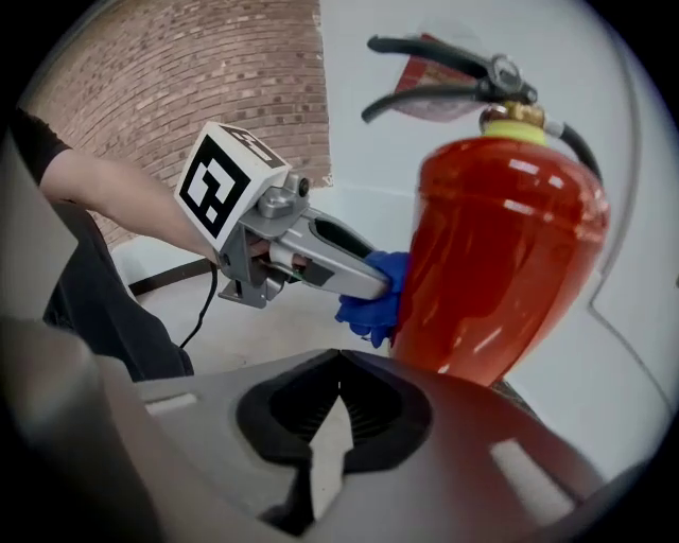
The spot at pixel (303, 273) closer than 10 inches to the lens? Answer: Yes.
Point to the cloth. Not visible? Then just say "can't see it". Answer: (373, 315)
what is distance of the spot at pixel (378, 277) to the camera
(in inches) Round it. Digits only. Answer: 5
